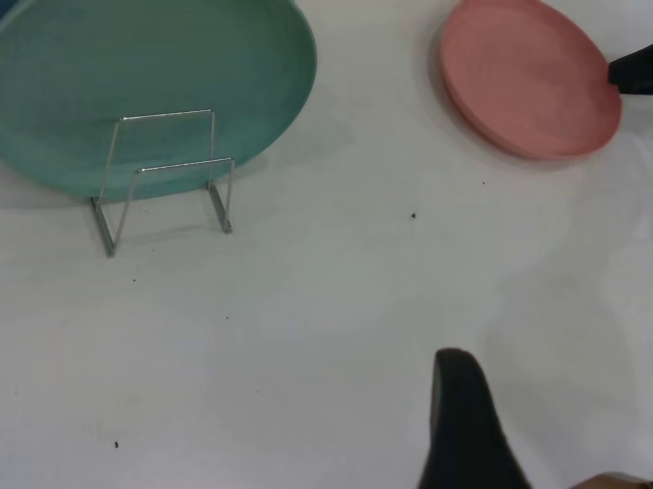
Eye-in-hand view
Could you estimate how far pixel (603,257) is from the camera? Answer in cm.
Depth: 56.4 centimetres.
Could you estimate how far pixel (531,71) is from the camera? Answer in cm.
Depth: 63.0 centimetres.
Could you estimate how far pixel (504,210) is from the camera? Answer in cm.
Depth: 55.3 centimetres.
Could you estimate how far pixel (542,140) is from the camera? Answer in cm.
Depth: 59.5 centimetres.
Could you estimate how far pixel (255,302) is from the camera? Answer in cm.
Depth: 44.9 centimetres.
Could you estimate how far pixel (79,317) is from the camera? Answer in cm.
Depth: 40.8 centimetres.
